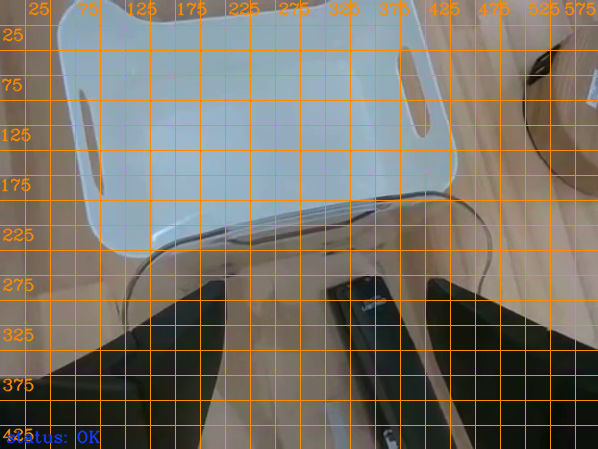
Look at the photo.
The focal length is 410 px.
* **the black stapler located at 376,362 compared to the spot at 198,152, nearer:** black stapler located at 376,362
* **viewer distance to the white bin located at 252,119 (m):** 0.287
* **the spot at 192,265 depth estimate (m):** 0.266
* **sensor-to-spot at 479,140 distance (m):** 0.327
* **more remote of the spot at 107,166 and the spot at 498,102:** spot at 498,102
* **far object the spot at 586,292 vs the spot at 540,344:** spot at 586,292
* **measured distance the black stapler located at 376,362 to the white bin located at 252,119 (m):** 0.181
